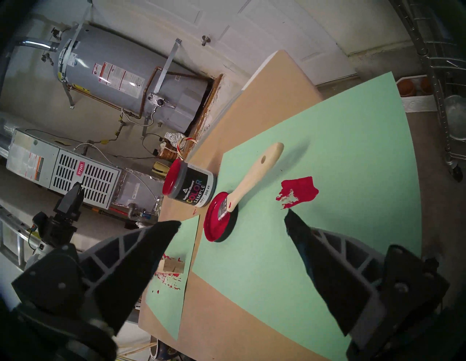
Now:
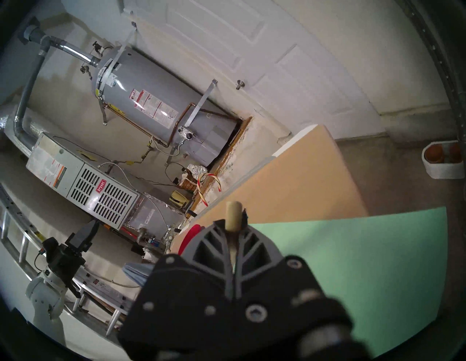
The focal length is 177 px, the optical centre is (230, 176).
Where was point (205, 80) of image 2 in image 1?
[169, 42]
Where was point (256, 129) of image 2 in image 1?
[228, 86]
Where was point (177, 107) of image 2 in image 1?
[142, 74]
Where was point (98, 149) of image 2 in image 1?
[70, 134]
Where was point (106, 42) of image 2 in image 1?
[63, 26]
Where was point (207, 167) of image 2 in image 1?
[184, 133]
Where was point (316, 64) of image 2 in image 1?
[279, 10]
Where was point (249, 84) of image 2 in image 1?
[215, 38]
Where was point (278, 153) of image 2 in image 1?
[245, 87]
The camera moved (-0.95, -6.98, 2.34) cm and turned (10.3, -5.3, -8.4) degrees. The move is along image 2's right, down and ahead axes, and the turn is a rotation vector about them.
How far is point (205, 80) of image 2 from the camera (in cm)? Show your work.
Same point in image 1: (169, 42)
Lens distortion: too large to triangulate
Depth by eye ≈ 156.2 cm
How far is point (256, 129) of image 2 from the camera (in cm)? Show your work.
Same point in image 1: (228, 86)
Lens distortion: small
With the camera's turn undone = (228, 86) rotated by (-10.3, 5.3, 8.4) degrees = (254, 124)
Disparity in y = 124 - 129 = -5 px, too small to triangulate
Depth by eye ≈ 171.3 cm
